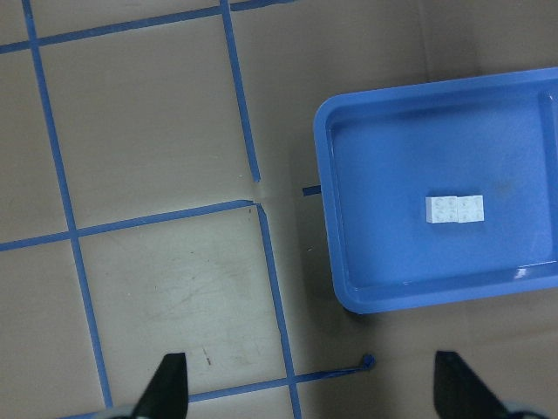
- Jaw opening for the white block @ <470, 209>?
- 3.2 centimetres.
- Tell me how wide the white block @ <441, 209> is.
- 3.6 centimetres.
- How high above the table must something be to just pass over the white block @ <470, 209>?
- 2.1 centimetres.
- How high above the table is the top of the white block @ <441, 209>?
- 2.2 centimetres.
